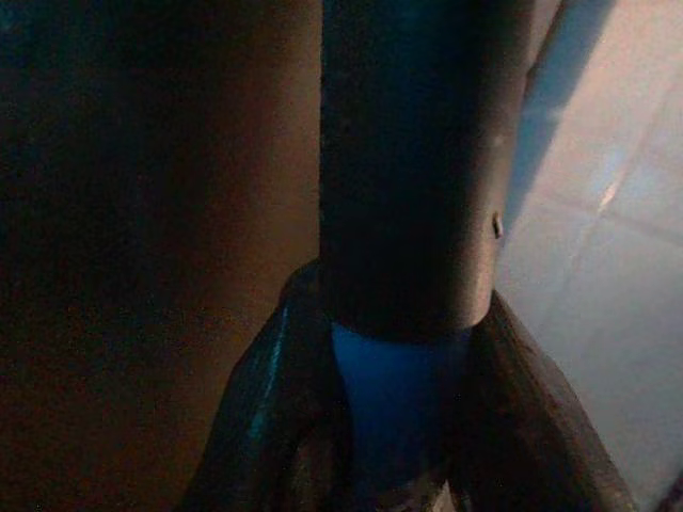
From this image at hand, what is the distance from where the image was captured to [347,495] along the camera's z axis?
69mm

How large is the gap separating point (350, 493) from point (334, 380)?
0.069 ft

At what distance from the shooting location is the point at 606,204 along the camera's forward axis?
52.6cm

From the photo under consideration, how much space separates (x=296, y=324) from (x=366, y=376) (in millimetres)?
13

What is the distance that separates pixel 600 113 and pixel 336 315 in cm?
59.4

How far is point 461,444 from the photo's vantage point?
68 mm

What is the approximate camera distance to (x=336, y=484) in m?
0.066

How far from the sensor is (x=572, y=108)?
1.795 feet

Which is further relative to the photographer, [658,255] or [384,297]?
[658,255]

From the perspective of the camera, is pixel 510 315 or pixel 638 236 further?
pixel 638 236

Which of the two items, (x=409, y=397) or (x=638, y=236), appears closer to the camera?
(x=409, y=397)

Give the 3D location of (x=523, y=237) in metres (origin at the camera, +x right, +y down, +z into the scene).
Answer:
(0.253, -0.018, 0.601)

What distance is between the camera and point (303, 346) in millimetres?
63

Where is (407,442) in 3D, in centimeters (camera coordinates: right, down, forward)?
(1.0, 2.9, 6.4)

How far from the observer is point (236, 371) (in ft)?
0.213

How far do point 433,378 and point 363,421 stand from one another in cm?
1.2

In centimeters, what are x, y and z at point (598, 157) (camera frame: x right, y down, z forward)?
(31.9, -11.5, 53.8)

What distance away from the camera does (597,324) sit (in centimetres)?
51.6

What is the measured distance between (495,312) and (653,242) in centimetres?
52.3

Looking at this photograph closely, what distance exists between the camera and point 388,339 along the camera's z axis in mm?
59

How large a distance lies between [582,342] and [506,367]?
548 mm
